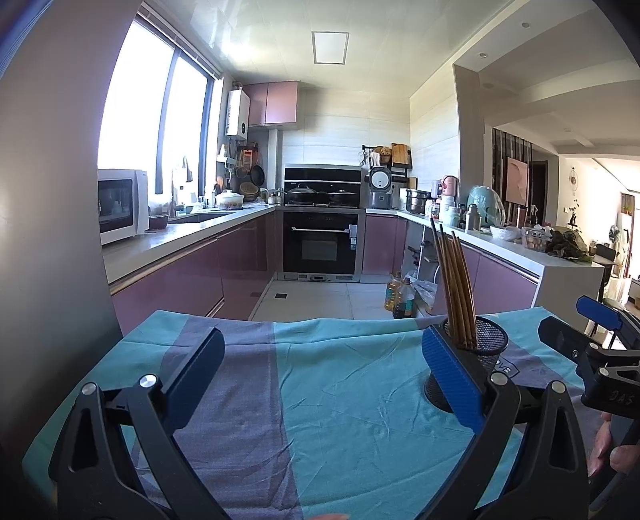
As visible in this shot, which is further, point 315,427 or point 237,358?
point 237,358

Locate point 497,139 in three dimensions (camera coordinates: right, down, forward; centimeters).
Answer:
(255.4, -175.2, 260.0)

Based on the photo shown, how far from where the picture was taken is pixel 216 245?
105.4 cm

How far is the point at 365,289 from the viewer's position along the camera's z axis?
7.844 ft

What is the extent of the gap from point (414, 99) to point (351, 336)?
9.826 ft

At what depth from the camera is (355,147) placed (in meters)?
2.682

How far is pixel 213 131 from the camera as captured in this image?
1.946 m

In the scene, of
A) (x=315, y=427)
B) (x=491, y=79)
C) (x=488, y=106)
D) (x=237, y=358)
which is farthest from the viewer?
(x=488, y=106)

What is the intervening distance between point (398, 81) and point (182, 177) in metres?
2.337

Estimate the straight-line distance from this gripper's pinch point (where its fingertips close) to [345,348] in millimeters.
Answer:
240

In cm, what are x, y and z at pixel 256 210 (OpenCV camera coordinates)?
(-50.5, -37.2, 180.5)

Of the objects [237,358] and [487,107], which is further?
[487,107]

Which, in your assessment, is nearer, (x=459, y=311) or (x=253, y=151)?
(x=459, y=311)

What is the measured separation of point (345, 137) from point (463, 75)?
1.570 m

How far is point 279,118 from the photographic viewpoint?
7.714 feet

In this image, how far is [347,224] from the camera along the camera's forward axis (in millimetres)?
2389

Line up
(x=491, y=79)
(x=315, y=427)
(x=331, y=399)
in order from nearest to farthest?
(x=315, y=427), (x=331, y=399), (x=491, y=79)

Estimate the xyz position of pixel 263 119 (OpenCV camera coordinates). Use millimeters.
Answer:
(-647, -1532, 2350)

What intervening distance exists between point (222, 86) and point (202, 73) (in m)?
0.275

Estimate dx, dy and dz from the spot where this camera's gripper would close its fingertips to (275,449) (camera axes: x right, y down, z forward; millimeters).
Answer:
(-45, 149, 52)

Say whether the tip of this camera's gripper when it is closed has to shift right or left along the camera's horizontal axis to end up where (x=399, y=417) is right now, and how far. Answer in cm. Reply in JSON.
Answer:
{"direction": "right", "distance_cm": 8.6}

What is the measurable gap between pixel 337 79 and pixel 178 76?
1653 mm

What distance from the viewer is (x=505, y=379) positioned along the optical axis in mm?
61

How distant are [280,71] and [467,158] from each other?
198.2 centimetres

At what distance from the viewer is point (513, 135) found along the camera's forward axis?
8.418 ft

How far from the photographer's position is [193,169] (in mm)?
1902

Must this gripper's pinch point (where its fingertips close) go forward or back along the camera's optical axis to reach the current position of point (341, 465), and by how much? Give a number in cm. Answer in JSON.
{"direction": "forward", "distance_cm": 3.7}
